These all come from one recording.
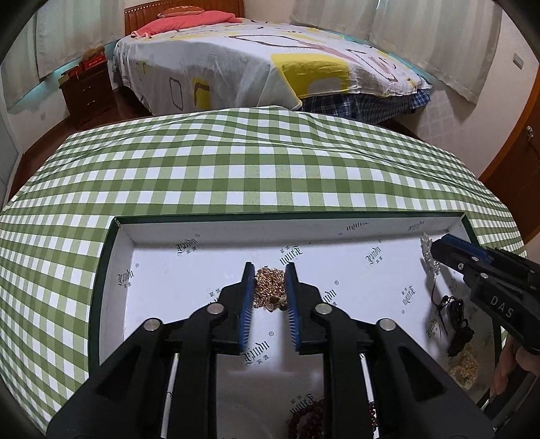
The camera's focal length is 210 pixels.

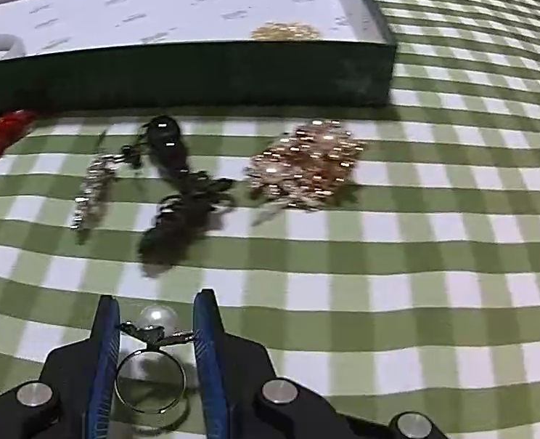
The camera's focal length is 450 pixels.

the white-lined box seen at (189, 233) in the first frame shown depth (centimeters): 14
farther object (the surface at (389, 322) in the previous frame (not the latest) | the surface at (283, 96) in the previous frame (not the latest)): surface at (283, 96) in the previous frame (not the latest)
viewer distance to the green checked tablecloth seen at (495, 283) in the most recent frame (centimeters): 15
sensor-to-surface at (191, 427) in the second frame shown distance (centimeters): 12
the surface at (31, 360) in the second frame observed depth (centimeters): 12
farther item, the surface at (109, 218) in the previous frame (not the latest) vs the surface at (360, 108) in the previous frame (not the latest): surface at (360, 108) in the previous frame (not the latest)
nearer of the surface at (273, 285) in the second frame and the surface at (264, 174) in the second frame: surface at (273, 285) in the second frame
